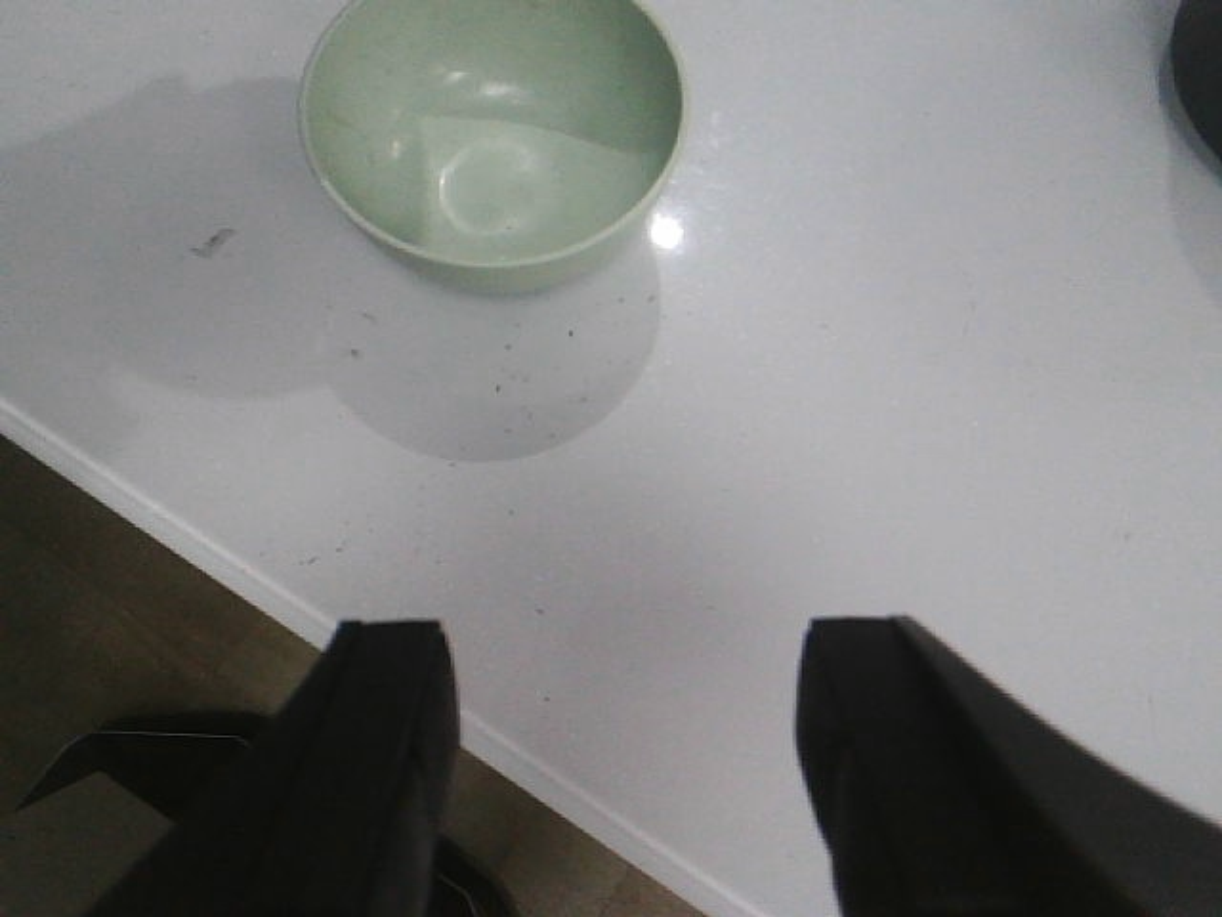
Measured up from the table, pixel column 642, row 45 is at 48 millimeters.
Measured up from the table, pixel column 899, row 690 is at 228 millimeters.
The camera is 323 millimeters above the table.
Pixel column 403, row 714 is 227 millimeters above the table.
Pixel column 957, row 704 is 234 millimeters above the table.
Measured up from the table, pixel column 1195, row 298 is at 0 millimeters.
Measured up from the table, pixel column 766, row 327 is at 0 millimeters.
